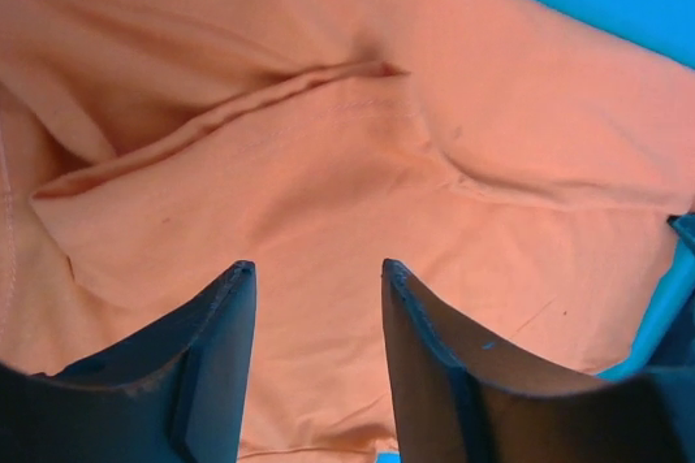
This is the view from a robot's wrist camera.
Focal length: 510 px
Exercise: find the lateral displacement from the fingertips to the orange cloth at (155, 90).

Left by 5.5 cm.

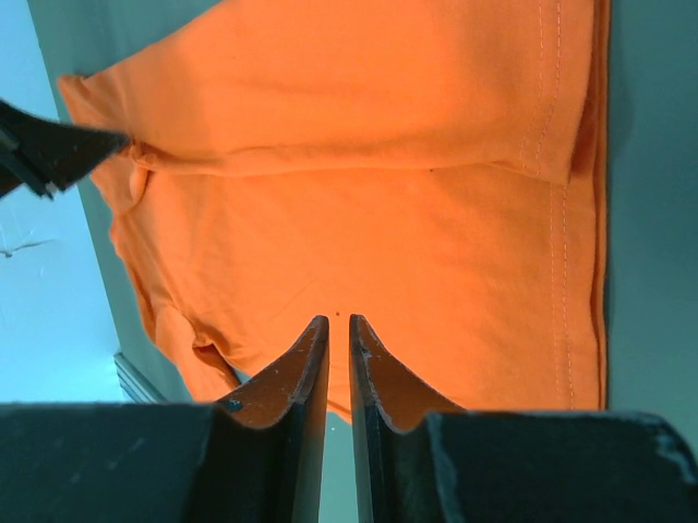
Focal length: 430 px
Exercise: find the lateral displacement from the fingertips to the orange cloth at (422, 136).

Right by 4.0 cm.

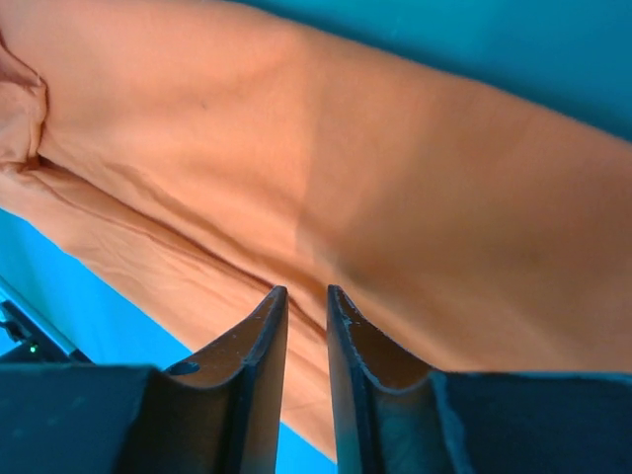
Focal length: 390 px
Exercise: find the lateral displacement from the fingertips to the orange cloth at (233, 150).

Left by 3.0 cm.

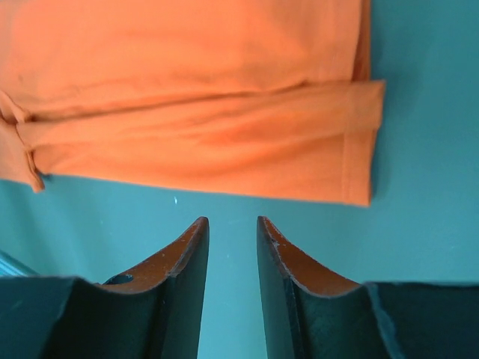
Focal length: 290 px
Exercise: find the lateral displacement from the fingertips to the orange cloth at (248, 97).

Right by 1.1 cm.

